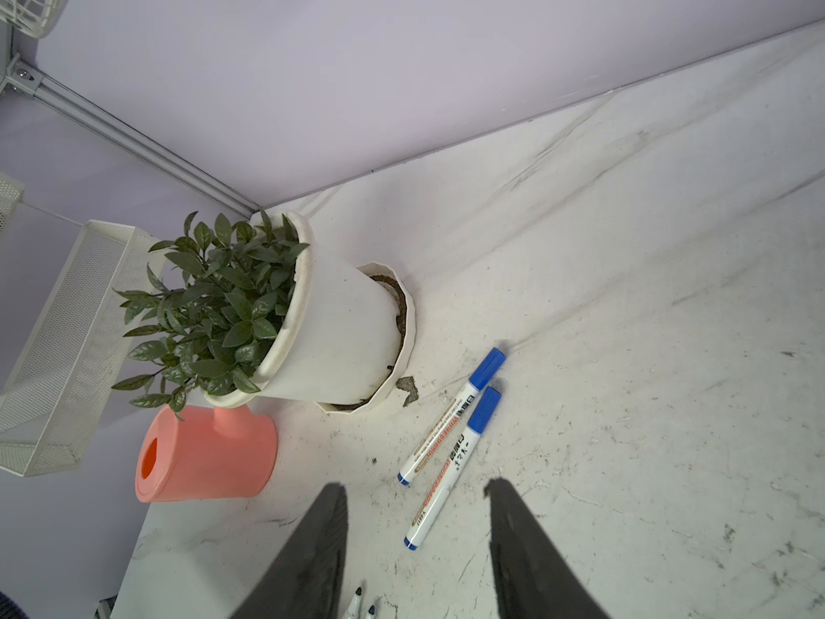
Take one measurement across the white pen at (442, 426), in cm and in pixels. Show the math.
Actual size: about 13.5 cm
Endpoints: (400, 481), (500, 352)
Apparent size = sqrt((500 - 400)^2 + (481 - 352)^2) = 163 px
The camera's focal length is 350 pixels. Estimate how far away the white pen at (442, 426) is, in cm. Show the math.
Depth = focal length * actual size / apparent size = 350 * 13.5 / 163 = 29.0 cm
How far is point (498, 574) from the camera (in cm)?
8.4
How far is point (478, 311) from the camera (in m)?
0.32
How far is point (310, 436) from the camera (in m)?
0.41
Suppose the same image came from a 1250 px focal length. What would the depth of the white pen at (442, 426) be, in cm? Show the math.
Depth = focal length * actual size / apparent size = 1250 * 13.5 / 163 = 103.5 cm
